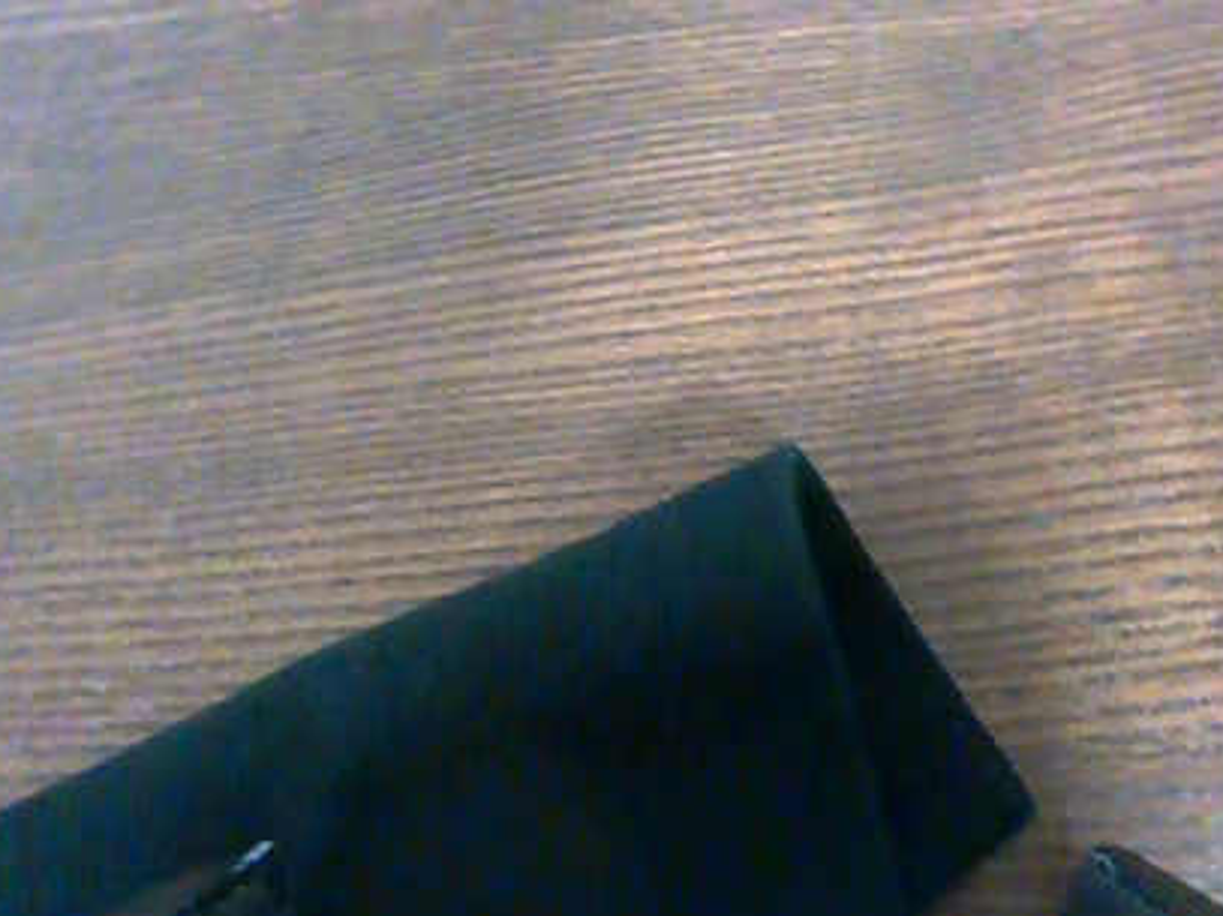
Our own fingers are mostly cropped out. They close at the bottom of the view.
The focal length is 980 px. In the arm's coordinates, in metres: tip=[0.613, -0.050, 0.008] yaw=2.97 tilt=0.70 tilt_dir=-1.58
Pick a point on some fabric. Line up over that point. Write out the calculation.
Fabric: pixel (626, 785)
Going straight down, the gripper lands at: (677, 890)
Offset right in the picture ≈ -0.005 m
Offset up in the picture ≈ 0.010 m
Picture right, in the arm's axes = (cos(yaw), sin(yaw)) = (cos(2.97), sin(2.97)) = (-0.985, 0.171)
Picture up, in the arm's axes = (-sin(yaw), cos(yaw)) = (-0.171, -0.985)
Move = offset right · picture right + offset up · picture up = -0.005 · (-0.985, 0.171) + 0.010 · (-0.171, -0.985) = (0.003, -0.011) m
Goal = tip + move = (0.613, -0.050) + (0.003, -0.011) = (0.616, -0.061) m
Distance to move = √(0.003² + (-0.011)²) = 0.011 m
Lined up before moving (within 0.02 m)? 0.011 < 0.02, so yes
